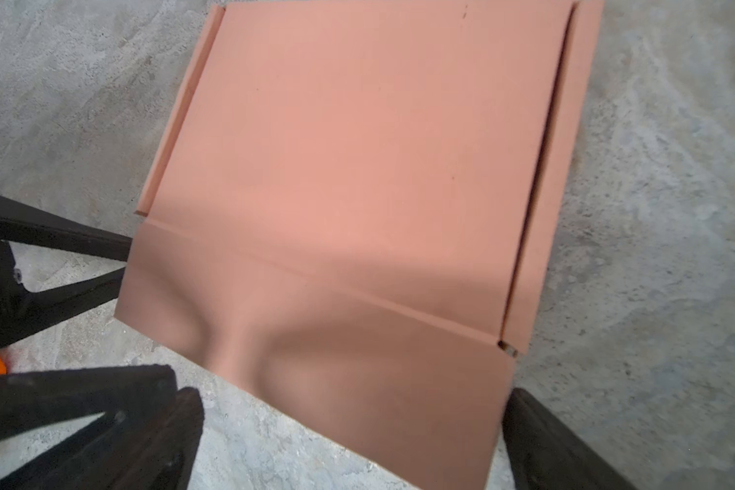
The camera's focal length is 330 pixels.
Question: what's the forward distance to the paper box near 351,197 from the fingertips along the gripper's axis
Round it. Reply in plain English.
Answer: The forward distance from the fingertips along the gripper's axis to the paper box near 351,197 is 4 centimetres.

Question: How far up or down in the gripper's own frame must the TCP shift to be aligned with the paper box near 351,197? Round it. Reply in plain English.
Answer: The up/down move of the end effector in its own frame that lines it up with the paper box near 351,197 is 4 centimetres up.

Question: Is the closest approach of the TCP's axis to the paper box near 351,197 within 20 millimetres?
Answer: Nope.

